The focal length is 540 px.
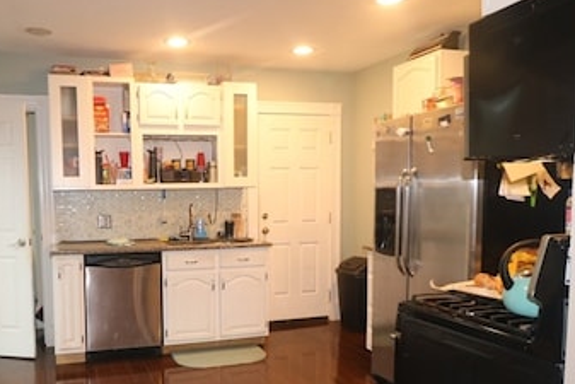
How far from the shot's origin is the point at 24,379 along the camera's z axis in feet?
11.7

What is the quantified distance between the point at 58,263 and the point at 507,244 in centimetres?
304

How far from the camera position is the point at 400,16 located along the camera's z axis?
13.2 feet

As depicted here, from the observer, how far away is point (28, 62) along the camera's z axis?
4.45m

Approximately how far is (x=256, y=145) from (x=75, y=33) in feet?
6.01

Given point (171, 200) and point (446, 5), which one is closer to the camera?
point (446, 5)

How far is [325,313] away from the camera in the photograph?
18.4 feet

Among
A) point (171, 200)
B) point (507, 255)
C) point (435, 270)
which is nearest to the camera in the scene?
point (507, 255)

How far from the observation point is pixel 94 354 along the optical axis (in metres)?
4.09

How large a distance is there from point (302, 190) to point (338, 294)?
1103 millimetres

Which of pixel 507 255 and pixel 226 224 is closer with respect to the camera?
pixel 507 255

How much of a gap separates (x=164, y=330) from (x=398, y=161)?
221 cm

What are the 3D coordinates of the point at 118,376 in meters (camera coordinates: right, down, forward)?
(-1.24, 1.35, 3.71)

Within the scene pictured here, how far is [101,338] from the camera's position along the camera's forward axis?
13.2 ft

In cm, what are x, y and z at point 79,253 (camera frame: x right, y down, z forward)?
(-161, 47, 397)

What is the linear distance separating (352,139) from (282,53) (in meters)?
1.30

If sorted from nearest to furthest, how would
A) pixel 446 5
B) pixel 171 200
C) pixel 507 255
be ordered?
pixel 507 255
pixel 446 5
pixel 171 200

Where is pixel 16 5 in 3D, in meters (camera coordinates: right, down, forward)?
(-1.70, -1.16, 3.34)

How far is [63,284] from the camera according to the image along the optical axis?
3.94 m

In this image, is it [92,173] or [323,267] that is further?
[323,267]

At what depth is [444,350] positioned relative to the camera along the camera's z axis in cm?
179

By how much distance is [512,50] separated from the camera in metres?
1.67

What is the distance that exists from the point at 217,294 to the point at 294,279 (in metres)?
1.23
